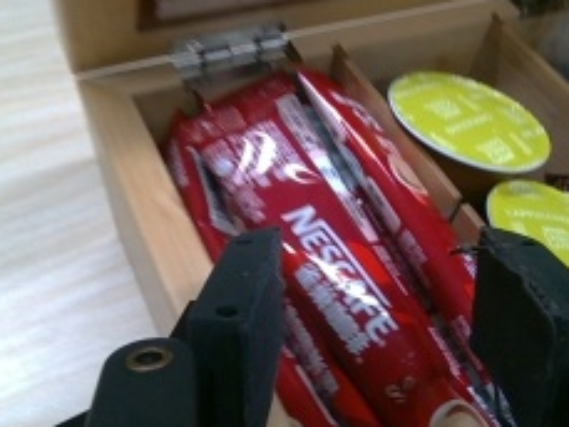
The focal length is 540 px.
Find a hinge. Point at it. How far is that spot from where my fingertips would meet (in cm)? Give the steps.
Where the fingertips would meet: pixel (384, 276), depth ~ 11.2 cm
Hinge: pixel (249, 48), depth ~ 16.4 cm
Ahead = object depth - fingertip depth = 16.4 - 11.2 = 5.2 cm
Right of the fingertips ~ -3.6 cm
Down from the fingertips ~ -6.7 cm
Distance = sqrt(ahead**2 + right**2 + down**2) = sqrt(5.2**2 + (-3.6)**2 + (-6.7)**2) = 9.2 cm
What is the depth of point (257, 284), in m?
0.081
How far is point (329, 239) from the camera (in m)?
0.125
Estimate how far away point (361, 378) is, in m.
0.113
